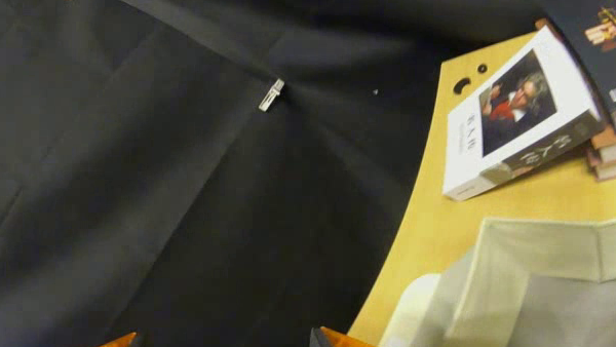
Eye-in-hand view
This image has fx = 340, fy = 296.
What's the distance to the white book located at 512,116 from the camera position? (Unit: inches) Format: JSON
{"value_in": 14.8}
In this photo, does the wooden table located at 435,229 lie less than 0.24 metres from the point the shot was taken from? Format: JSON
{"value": false}
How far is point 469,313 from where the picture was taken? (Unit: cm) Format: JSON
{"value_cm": 21.9}
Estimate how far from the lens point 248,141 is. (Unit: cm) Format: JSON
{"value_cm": 92.8}
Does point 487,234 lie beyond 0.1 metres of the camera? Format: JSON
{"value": true}
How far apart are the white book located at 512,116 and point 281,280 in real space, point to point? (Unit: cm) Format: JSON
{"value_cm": 75.5}
